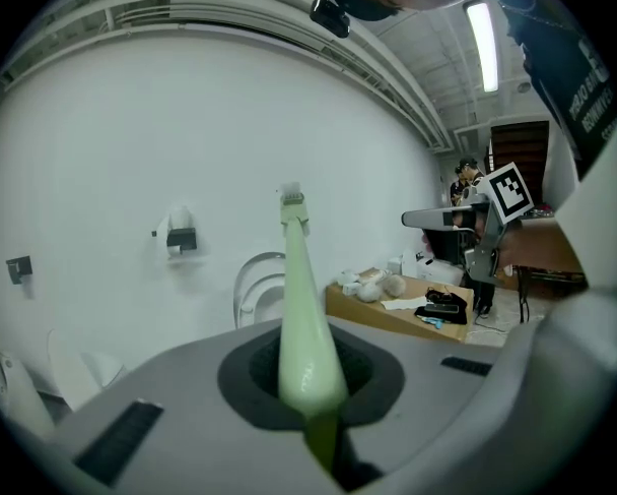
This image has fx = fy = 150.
<question>For the spot at 238,321 and the spot at 379,181, which is farther from the camera?</question>
<answer>spot at 379,181</answer>
<question>What distance is the spot at 314,192 from the camera at? Report lengths in cm. Just the number.</question>
<answer>89.0</answer>
<question>What is the true 3D distance from the spot at 423,170 to the spot at 380,181? Report lengths in cm. Just the number.</question>
<answer>168.8</answer>
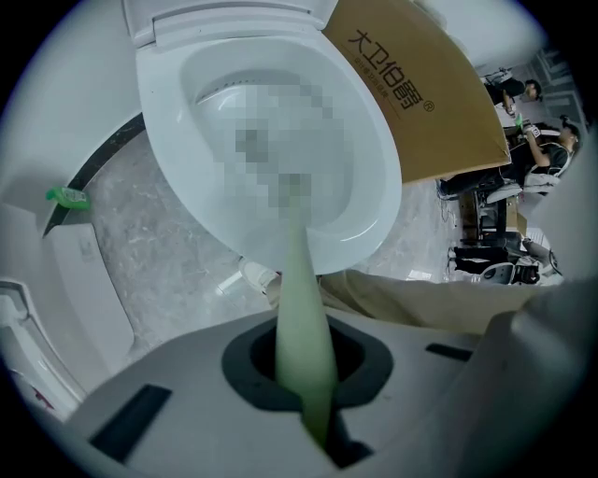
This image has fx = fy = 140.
<question>For the spot at 205,308 and the spot at 407,218, which is farther from the camera?</question>
<answer>spot at 407,218</answer>
<question>What distance is the spot at 373,267 from the camera at? Report lengths in cm. Just the number.</question>
<answer>81.6</answer>
<question>What is the true 3D distance from the spot at 190,304 to the spot at 236,270? Report lengths in cm. Just the number.</question>
<answer>24.9</answer>
